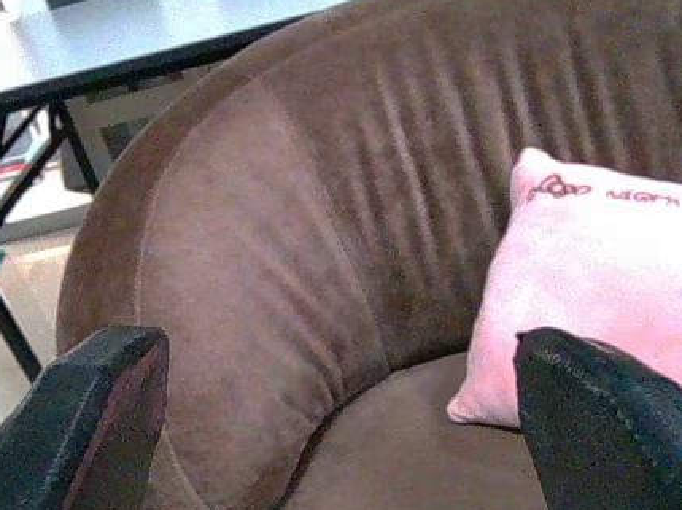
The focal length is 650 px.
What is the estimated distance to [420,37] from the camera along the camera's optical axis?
2.122ft

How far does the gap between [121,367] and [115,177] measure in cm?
52.9

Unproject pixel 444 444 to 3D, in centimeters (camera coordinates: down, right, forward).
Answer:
(17.0, 9.1, 58.0)

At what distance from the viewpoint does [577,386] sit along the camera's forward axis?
85 millimetres

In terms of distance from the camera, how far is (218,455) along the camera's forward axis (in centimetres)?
50.2

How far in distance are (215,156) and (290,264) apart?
11.7 centimetres

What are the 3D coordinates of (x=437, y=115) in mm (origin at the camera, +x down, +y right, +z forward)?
(-133, 92, 640)

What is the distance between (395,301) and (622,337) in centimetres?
22.6

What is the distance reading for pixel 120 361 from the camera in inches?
3.09

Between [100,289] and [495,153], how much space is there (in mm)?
387

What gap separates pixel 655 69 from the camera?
2.037 ft

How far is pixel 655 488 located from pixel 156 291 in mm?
464

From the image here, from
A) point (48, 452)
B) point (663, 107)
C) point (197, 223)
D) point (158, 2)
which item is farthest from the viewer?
point (158, 2)

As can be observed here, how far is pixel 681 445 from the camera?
6.8 centimetres

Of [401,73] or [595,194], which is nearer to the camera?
[595,194]

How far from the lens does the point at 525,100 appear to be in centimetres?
64.2

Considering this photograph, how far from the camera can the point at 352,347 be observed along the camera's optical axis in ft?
2.120

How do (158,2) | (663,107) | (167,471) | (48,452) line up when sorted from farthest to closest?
1. (158,2)
2. (663,107)
3. (167,471)
4. (48,452)

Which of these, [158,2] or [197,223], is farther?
[158,2]

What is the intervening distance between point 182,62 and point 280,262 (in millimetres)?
330

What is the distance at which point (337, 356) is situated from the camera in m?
0.635

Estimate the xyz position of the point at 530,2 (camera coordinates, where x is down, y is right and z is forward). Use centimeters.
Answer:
(-24.0, 17.9, 64.6)

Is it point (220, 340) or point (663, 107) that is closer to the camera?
point (220, 340)
